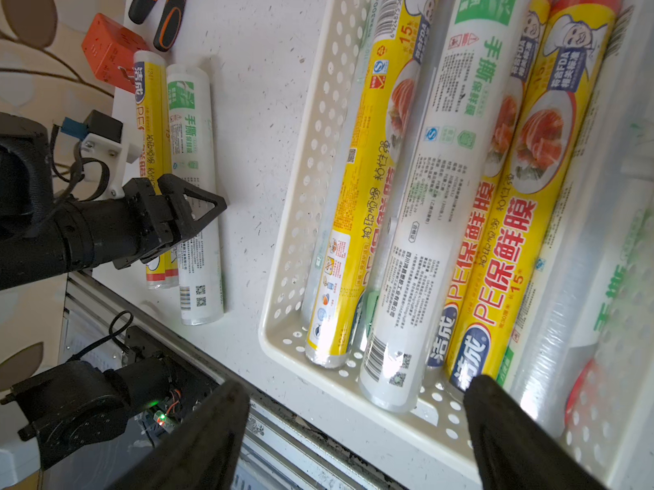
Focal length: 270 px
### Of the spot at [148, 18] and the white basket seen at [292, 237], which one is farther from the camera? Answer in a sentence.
The spot at [148, 18] is further.

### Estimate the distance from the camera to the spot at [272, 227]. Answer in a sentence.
The camera is 13.4 in from the spot at [272, 227].

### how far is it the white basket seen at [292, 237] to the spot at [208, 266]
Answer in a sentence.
That's roughly 6.5 in.

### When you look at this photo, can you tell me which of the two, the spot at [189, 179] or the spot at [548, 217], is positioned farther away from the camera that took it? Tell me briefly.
Looks like the spot at [189, 179].

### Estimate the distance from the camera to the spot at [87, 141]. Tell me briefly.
Approximately 11.3 in.

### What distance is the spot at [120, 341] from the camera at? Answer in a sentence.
That's 19.8 in.

